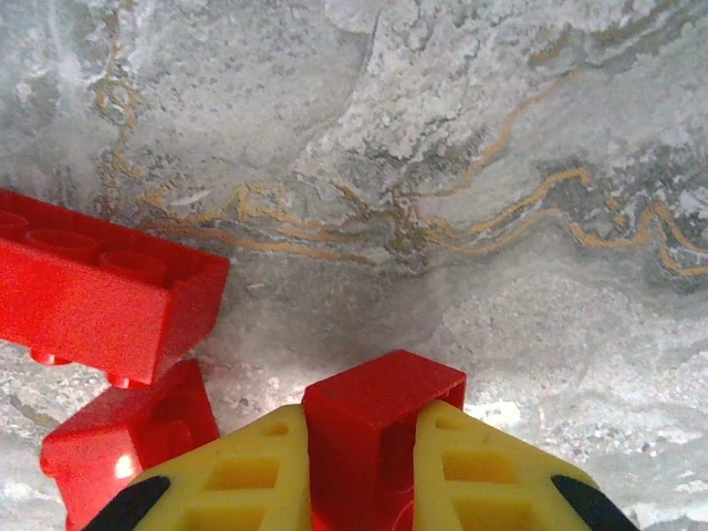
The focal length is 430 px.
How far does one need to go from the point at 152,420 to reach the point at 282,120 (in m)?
0.071

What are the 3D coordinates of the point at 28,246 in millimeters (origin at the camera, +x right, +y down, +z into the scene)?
(-59, -4, 77)

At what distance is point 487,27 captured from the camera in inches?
3.67

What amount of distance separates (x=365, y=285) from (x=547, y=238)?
0.146ft

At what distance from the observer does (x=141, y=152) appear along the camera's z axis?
0.336 feet

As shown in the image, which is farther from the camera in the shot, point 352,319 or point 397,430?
point 352,319

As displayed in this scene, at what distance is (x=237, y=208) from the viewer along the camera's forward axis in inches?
4.09

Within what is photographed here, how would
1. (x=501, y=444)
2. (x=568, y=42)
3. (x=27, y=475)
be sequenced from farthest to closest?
(x=27, y=475), (x=568, y=42), (x=501, y=444)

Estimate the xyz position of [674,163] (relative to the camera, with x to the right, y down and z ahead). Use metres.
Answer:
(0.072, -0.023, 0.097)

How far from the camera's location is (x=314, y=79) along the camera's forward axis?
0.097 metres

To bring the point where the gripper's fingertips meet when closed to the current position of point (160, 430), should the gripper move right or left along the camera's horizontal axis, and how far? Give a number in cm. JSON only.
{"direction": "left", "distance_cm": 4.1}

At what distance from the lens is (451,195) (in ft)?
0.330

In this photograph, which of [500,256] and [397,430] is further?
[500,256]

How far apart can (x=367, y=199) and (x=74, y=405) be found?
0.319ft

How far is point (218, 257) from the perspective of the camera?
4.09 inches

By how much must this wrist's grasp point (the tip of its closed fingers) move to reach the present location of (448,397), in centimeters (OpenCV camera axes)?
(2.0, -0.5, 0.5)

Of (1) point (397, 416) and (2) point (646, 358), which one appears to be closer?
(1) point (397, 416)

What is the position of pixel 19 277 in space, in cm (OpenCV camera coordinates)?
(-6.1, 0.2, 7.7)

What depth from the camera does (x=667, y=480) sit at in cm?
11.2

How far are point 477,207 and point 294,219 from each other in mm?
43

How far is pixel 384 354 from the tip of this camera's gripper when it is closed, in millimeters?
20

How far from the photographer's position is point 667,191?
0.098m

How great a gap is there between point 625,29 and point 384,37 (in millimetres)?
52

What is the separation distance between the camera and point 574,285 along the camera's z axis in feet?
0.339

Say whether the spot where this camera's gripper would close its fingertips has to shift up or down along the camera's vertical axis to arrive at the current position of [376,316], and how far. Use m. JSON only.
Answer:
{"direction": "up", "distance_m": 0.023}

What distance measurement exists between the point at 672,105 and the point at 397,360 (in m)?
0.084

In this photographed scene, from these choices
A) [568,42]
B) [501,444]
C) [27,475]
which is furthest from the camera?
[27,475]
